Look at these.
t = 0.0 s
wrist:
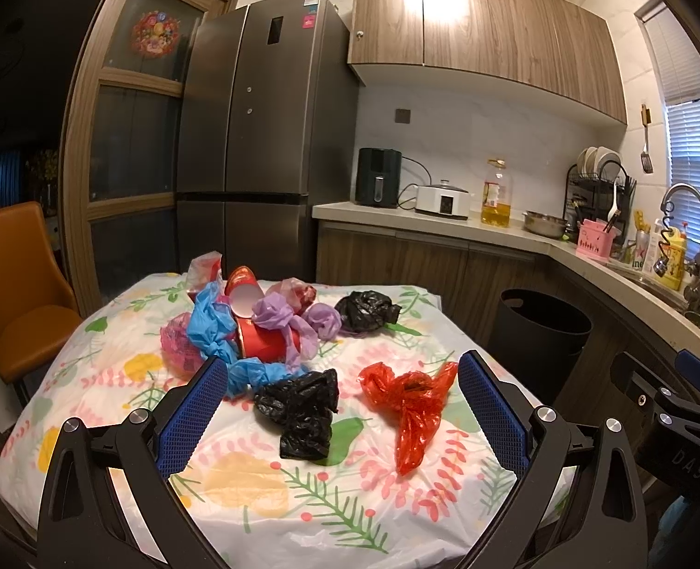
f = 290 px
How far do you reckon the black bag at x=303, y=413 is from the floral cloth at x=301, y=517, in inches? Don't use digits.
four inches
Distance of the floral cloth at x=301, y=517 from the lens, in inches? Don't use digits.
seven inches
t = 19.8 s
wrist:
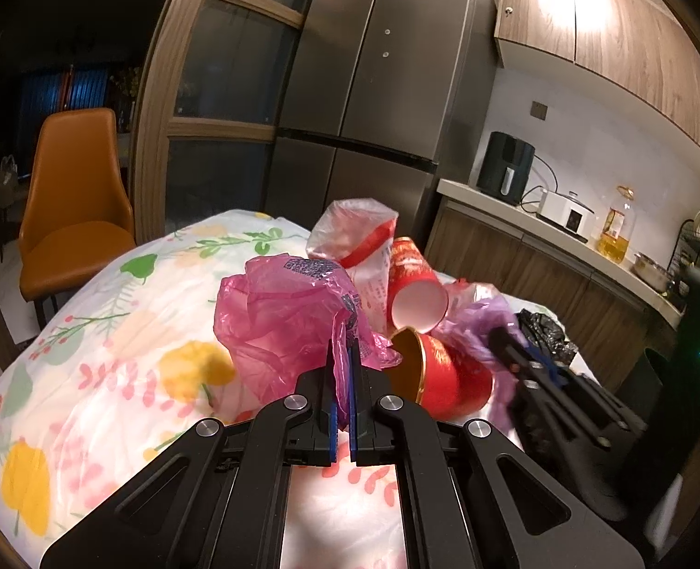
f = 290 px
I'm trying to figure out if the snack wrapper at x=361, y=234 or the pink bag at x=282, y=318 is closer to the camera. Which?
the pink bag
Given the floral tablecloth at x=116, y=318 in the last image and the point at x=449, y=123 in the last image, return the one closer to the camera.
the floral tablecloth at x=116, y=318 in the last image
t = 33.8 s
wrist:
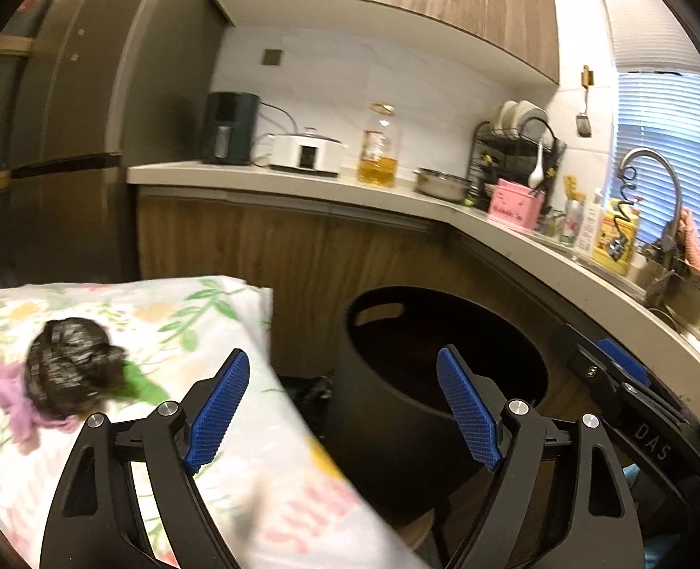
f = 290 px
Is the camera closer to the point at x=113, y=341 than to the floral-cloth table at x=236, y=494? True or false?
false
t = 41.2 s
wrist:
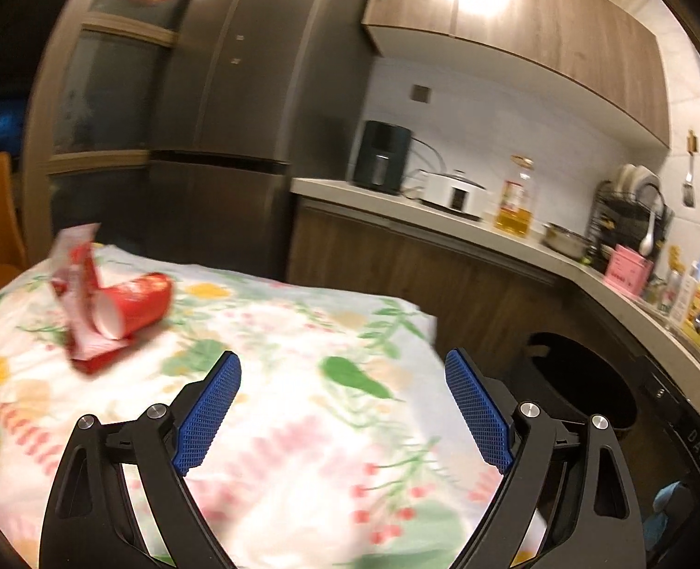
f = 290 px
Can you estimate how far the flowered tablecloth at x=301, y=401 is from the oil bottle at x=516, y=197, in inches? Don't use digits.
forty-four inches
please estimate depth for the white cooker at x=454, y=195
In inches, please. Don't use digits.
thirty-eight inches
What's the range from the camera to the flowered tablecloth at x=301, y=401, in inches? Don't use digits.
ten inches
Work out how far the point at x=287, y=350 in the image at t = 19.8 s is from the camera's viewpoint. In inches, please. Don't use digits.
five inches
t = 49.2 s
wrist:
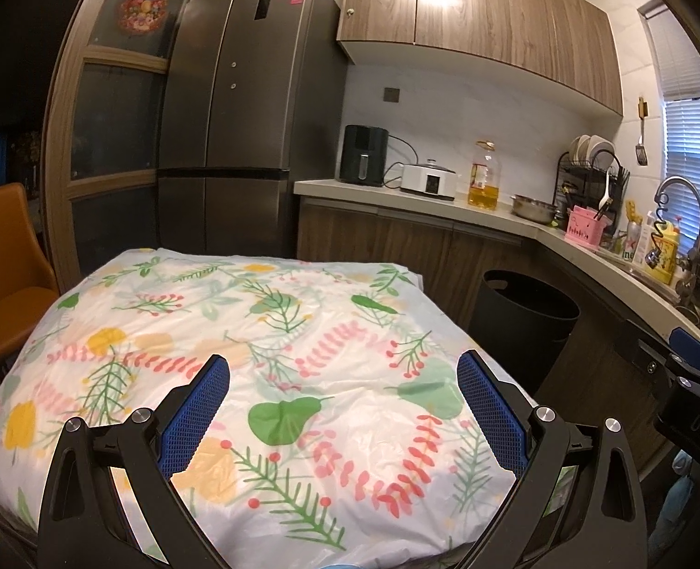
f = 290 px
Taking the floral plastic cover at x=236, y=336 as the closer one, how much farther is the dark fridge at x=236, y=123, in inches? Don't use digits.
twenty-one inches
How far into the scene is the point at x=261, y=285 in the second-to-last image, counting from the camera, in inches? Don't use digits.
nineteen inches
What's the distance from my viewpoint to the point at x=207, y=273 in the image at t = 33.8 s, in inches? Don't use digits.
thirty-one inches
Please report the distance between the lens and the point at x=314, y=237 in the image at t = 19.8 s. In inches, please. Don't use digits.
ten inches
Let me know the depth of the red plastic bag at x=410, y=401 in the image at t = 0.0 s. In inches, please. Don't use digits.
eleven inches
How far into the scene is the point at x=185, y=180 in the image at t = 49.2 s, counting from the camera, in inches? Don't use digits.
forty inches
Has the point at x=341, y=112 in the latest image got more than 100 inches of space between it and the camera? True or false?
false
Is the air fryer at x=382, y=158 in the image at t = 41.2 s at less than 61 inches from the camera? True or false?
true
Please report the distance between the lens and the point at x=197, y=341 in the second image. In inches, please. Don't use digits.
eight inches
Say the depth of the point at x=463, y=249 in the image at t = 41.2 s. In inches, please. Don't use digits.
thirty-one inches
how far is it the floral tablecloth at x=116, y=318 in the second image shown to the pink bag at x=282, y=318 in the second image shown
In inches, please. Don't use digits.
eight inches
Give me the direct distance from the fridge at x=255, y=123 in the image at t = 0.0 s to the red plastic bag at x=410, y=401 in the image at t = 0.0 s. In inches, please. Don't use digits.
forty-three inches
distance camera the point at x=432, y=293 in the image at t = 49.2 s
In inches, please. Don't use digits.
forty-three inches
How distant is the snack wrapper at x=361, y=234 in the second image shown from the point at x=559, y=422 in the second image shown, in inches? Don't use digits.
eight inches
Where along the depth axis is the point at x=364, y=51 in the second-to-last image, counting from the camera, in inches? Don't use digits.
thirty-seven inches
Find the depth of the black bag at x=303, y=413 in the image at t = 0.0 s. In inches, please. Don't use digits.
ten inches
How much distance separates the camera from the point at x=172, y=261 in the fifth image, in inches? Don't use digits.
twenty-one inches
